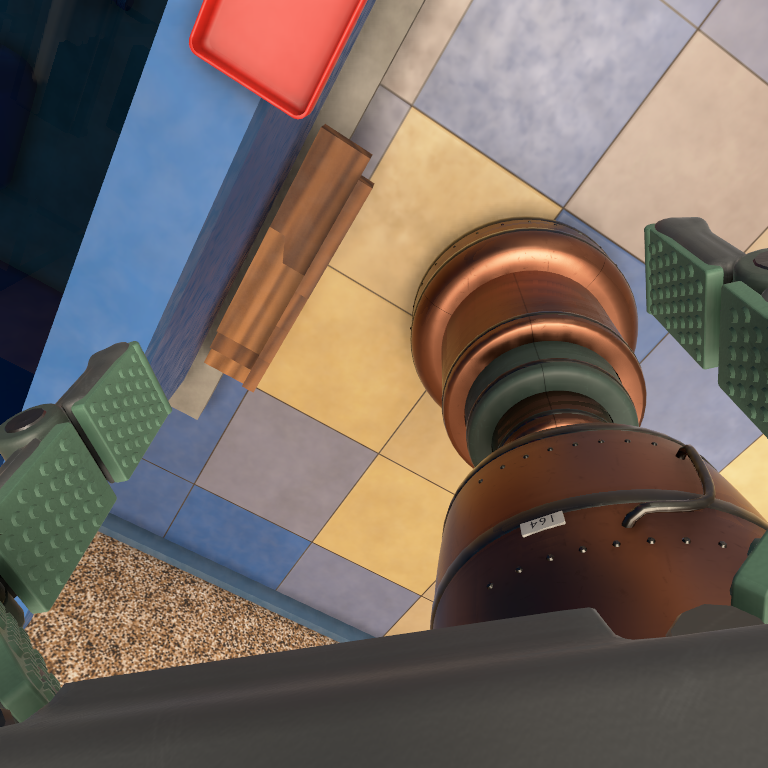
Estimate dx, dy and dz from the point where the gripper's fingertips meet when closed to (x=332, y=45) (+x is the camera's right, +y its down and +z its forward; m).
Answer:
(-0.044, -0.271, 0.349)

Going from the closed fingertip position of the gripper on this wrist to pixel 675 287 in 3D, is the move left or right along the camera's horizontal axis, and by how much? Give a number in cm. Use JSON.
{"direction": "right", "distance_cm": 6.7}

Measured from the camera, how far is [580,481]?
64.8cm

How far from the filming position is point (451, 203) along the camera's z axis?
143.8cm

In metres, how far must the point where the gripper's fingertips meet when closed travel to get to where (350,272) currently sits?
1.395

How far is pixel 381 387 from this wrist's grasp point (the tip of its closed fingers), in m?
1.521

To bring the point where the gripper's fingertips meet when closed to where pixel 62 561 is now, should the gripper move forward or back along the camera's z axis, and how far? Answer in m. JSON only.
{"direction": "back", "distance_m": 0.041}

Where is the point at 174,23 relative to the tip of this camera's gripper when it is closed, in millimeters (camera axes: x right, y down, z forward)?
(-180, -291, 353)

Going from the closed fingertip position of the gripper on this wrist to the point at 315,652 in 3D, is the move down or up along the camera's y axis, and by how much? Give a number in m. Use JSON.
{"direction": "down", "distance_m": 0.041}

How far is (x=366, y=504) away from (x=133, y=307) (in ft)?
4.388

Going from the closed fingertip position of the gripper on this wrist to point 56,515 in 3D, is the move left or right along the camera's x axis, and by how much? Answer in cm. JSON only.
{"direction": "left", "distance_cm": 7.0}

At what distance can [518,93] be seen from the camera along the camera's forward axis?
131.7 cm

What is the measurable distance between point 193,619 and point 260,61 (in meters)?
1.761

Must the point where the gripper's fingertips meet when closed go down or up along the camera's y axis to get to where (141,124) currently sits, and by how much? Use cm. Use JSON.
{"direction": "up", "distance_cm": 22.3}

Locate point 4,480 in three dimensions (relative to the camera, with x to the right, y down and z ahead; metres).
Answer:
(-0.076, 0.019, 0.123)

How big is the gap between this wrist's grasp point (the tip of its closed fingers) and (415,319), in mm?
1251

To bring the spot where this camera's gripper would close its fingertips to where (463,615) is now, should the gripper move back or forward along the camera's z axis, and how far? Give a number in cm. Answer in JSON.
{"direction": "forward", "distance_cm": 41.6}

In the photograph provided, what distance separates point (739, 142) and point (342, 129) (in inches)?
34.00

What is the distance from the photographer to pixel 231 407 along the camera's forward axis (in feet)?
5.762

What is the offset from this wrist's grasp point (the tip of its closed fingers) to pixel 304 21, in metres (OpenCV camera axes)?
(-0.067, -0.287, 0.342)
